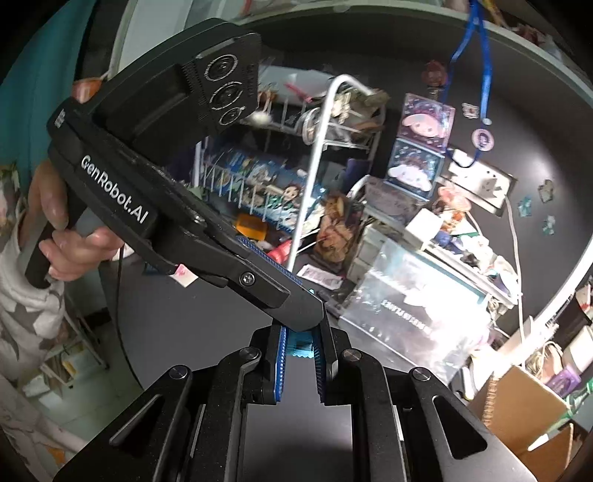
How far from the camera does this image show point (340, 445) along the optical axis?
0.641ft

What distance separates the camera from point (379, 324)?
0.33 meters

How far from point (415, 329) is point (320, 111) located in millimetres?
354

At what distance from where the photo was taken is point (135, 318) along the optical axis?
0.28 meters

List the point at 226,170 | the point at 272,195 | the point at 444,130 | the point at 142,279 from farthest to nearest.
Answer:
the point at 226,170 → the point at 272,195 → the point at 142,279 → the point at 444,130

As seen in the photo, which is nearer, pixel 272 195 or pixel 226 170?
pixel 272 195

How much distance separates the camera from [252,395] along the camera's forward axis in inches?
2.57

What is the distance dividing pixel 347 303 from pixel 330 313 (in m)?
0.04

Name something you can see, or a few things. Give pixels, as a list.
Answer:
- lanyard (486, 78)

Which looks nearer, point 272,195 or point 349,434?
point 349,434

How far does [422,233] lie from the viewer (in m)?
0.31

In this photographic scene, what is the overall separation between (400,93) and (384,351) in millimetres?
538

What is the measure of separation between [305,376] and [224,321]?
0.468ft

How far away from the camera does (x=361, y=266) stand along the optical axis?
1.424 ft

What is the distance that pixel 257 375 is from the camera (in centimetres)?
7.2

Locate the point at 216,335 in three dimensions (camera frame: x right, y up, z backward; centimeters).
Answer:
(-11.4, -11.8, -29.8)

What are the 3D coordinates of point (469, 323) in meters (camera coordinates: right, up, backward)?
(0.268, -0.109, -0.266)

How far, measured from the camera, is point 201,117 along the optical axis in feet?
0.34
